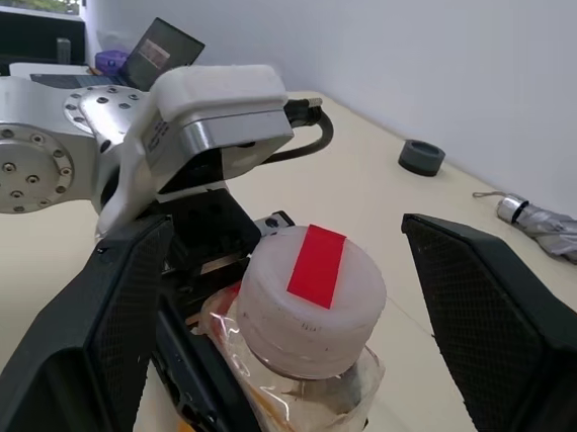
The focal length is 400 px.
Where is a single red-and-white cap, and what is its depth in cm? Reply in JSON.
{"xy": [311, 292], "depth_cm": 10.3}
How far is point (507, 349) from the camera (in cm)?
6.5
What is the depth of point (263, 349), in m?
0.11
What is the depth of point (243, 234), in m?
0.17
